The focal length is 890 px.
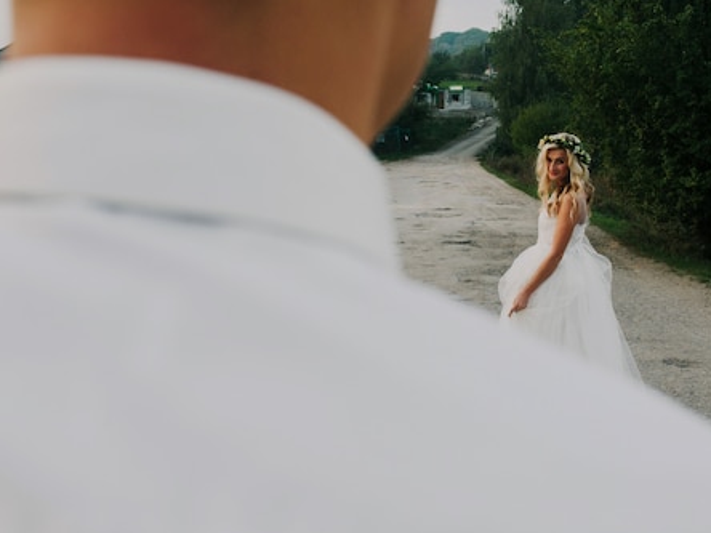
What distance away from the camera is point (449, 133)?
60549mm

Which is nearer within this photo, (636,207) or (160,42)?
(160,42)

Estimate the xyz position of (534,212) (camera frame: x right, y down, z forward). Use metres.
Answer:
(4.20, -1.28, 20.78)

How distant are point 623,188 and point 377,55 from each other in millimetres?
16167

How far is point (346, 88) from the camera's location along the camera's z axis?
48 cm

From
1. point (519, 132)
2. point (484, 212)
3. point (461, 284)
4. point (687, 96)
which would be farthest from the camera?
point (519, 132)

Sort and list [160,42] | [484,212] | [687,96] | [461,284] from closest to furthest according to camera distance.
[160,42] → [461,284] → [687,96] → [484,212]

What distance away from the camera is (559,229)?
6.44m

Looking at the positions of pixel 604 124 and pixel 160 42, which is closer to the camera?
pixel 160 42

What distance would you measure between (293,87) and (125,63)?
0.08m

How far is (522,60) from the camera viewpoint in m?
40.0

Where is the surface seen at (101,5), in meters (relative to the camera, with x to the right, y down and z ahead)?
(-0.12, -0.13, 0.43)

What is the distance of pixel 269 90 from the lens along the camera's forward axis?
42cm

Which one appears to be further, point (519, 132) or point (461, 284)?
point (519, 132)

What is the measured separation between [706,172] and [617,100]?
6.94 feet

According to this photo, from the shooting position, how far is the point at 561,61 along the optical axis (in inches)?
679

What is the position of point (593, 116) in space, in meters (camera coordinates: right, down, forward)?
(4.38, -2.77, 16.16)

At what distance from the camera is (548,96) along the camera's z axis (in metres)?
38.9

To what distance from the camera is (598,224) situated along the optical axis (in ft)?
60.1

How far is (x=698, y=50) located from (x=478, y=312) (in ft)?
52.0

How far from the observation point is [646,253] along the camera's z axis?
49.5ft

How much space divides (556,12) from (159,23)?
138 ft
